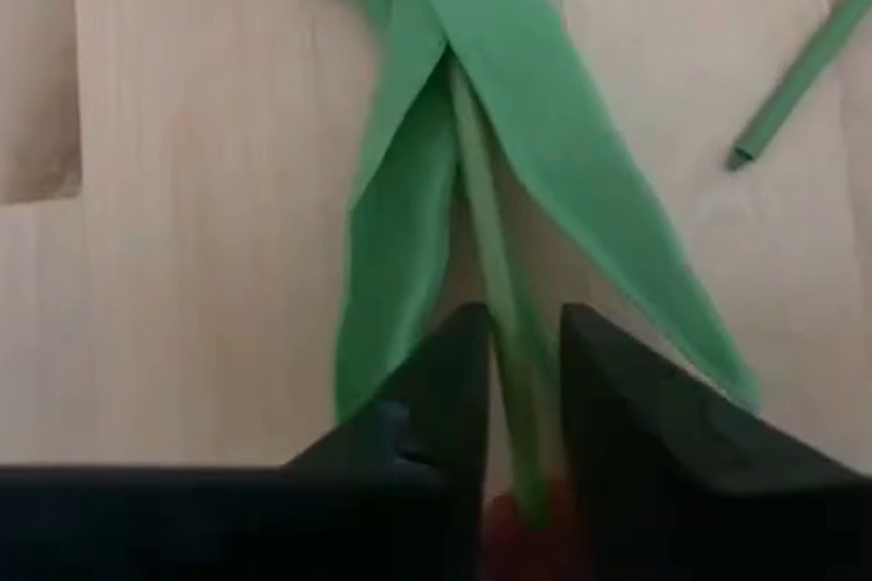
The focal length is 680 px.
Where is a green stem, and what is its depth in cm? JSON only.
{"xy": [475, 161], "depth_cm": 11.1}
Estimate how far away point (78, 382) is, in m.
0.12
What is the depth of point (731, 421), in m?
0.07
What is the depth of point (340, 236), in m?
0.12
